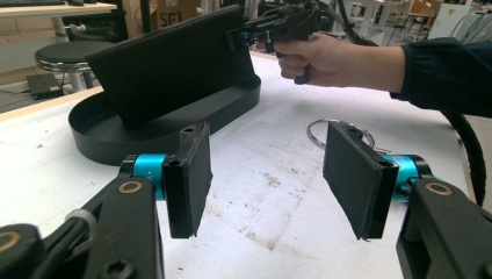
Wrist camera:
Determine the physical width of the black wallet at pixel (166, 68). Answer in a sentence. Side to side, the width of the black wallet at pixel (166, 68) is about 9.4 cm.
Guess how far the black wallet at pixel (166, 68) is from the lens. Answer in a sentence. The z-distance from the camera to the black wallet at pixel (166, 68) is 30.7 cm.
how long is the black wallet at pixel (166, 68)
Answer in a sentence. End to end, the black wallet at pixel (166, 68) spans about 16.0 cm.
